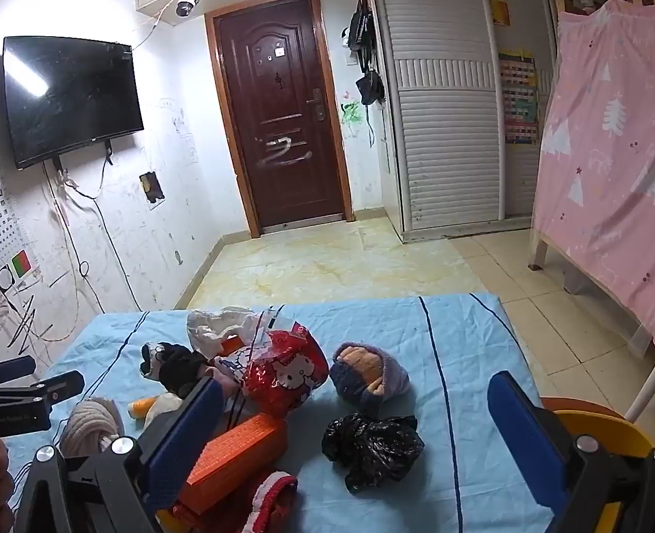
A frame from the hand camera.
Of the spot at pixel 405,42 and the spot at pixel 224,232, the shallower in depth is the spot at pixel 405,42.
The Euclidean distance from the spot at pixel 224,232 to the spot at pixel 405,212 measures 5.2 feet.
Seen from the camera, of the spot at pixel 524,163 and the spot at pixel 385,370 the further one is the spot at pixel 524,163.
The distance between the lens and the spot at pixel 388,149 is 6.4 feet.
